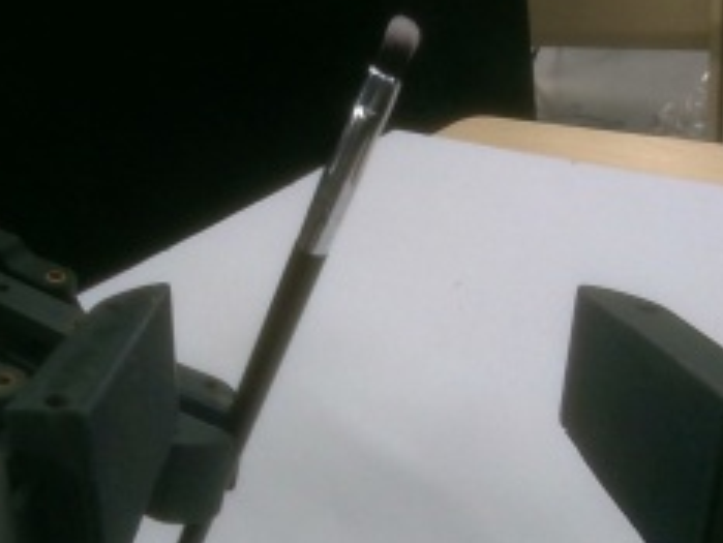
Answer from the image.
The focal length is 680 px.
Which object, the spot at x=420, y=429 or the spot at x=398, y=224, has more distance to the camera?
Options: the spot at x=420, y=429 | the spot at x=398, y=224
=> the spot at x=398, y=224
I'd like to know the distance between the spot at x=420, y=429 and the spot at x=498, y=435.
Options: 3.4 centimeters | 5.9 centimeters | 1.1 centimeters | 1.9 centimeters
=> 3.4 centimeters
Given the spot at x=122, y=361 and the spot at x=594, y=510, return the one closer to the camera.
Options: the spot at x=122, y=361 | the spot at x=594, y=510
=> the spot at x=122, y=361
Does the camera see the spot at x=498, y=435 at a greater distance than the spot at x=190, y=473?
Options: No | Yes
=> Yes
